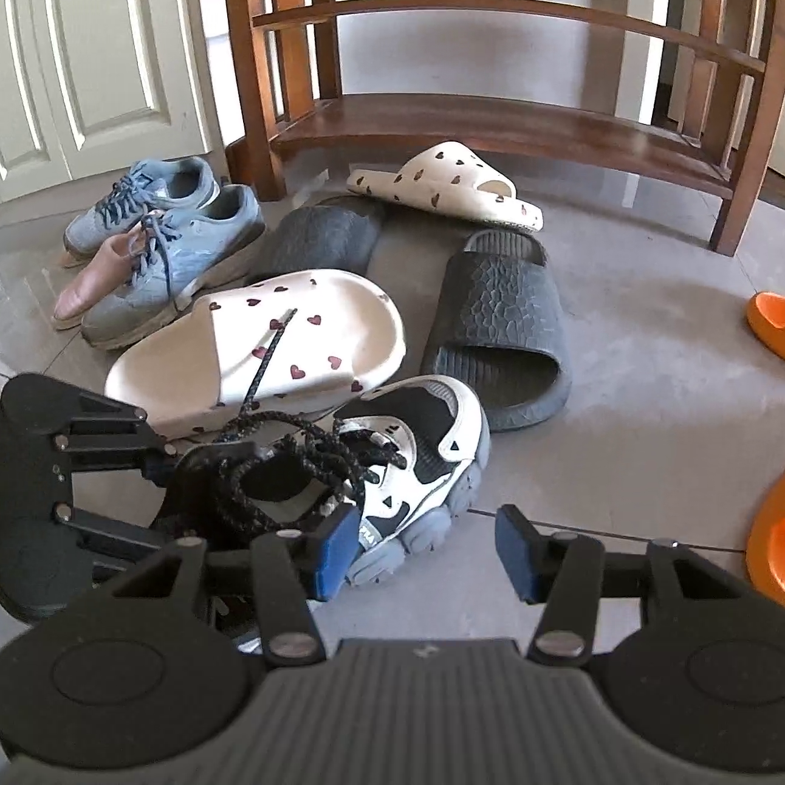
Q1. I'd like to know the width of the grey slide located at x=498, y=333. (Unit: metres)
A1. 0.104 m

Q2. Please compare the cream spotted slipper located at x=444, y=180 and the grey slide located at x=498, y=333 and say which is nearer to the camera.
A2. the grey slide

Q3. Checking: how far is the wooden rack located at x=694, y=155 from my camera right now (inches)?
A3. 20.2 in

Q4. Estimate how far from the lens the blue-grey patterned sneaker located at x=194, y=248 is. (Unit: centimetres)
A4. 38.4 cm

